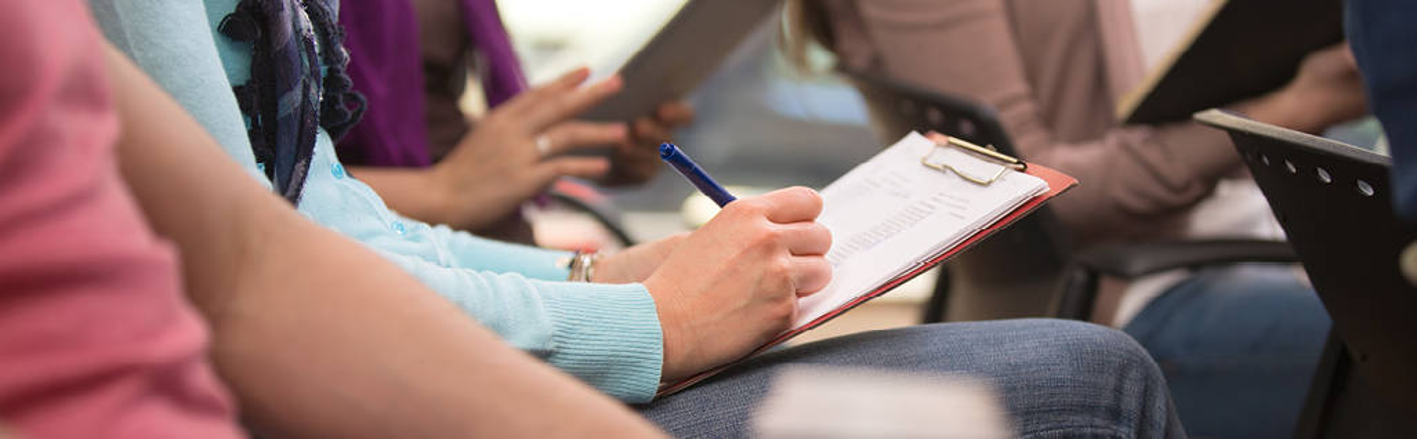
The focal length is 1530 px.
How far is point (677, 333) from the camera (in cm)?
82.6
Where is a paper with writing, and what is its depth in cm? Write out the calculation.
Location: (908, 216)
Endpoints: (794, 323), (1000, 164)
Span in pixels = sqrt((1000 - 794)^2 + (323 - 164)^2) = 260 px
Real span: about 15.1 cm
Depth = focal length * real span / span in pixels = 1530 * 15.1 / 260 = 88.9 cm
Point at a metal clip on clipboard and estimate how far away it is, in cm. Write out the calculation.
Location: (977, 152)
Endpoints: (920, 158), (1028, 167)
Span in pixels = sqrt((1028 - 920)^2 + (167 - 158)^2) = 108 px
Real span: about 6.3 cm
Depth = focal length * real span / span in pixels = 1530 * 6.3 / 108 = 89.2 cm
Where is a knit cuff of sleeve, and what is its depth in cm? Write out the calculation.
Location: (605, 337)
Endpoints: (537, 282), (658, 387)
Span in pixels = sqrt((658 - 537)^2 + (387 - 282)^2) = 160 px
Real span: about 8.5 cm
Depth = focal length * real span / span in pixels = 1530 * 8.5 / 160 = 81.3 cm
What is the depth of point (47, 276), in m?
0.519
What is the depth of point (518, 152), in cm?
130.8
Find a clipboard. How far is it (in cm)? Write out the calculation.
Location: (934, 261)
Endpoints: (656, 394), (1047, 167)
Span in pixels = sqrt((1047 - 656)^2 + (394 - 167)^2) = 452 px
Real span: about 25.2 cm
Depth = focal length * real span / span in pixels = 1530 * 25.2 / 452 = 85.3 cm
